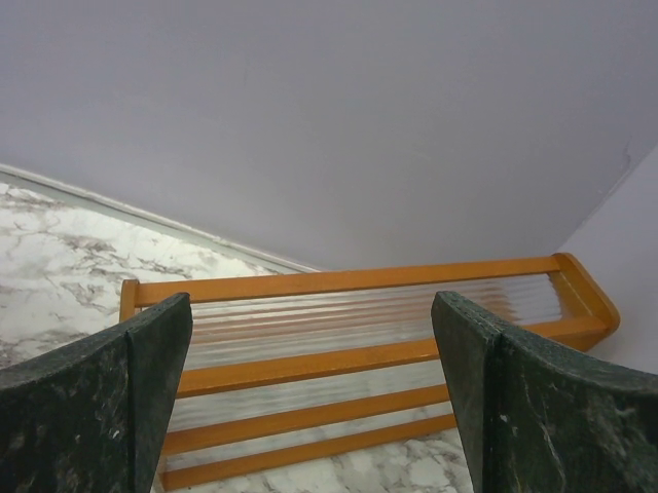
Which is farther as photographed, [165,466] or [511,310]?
[165,466]

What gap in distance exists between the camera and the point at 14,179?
2.556 ft

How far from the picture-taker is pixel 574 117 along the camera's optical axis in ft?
1.667

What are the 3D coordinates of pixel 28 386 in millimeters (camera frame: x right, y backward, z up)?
(-52, -68, -24)

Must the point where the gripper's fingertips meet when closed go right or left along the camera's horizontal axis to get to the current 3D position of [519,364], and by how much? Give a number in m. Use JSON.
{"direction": "right", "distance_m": 0.047}

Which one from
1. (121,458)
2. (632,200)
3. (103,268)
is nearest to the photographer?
(121,458)

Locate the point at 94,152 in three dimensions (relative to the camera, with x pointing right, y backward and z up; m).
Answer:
(-0.429, -0.726, 0.174)

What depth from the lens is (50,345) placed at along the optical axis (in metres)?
0.581

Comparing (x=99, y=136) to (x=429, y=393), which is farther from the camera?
(x=99, y=136)

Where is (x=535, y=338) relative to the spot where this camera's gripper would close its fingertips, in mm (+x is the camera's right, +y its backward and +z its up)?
(57, 51, -4)

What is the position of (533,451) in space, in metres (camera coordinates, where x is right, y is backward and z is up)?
(0.040, -0.079, -0.040)

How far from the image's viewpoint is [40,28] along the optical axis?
0.585 m

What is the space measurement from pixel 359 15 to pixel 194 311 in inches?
15.45

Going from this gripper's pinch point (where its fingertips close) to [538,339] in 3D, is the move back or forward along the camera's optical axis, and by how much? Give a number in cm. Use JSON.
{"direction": "back", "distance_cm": 5.2}

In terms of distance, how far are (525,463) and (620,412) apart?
34mm

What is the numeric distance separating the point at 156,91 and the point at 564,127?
22.98 inches

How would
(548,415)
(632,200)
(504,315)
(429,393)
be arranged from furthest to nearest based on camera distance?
1. (632,200)
2. (429,393)
3. (504,315)
4. (548,415)

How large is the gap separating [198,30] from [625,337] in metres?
0.651

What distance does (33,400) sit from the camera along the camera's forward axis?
0.220 feet

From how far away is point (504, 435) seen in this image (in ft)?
0.302

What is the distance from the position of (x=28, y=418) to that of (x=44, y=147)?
86.1cm

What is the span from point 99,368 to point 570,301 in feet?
1.687

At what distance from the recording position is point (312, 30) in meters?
0.508

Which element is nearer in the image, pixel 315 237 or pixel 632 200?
pixel 632 200

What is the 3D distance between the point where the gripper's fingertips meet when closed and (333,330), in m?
0.247

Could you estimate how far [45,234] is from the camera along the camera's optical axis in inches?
27.84

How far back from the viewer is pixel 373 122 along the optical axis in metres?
0.573
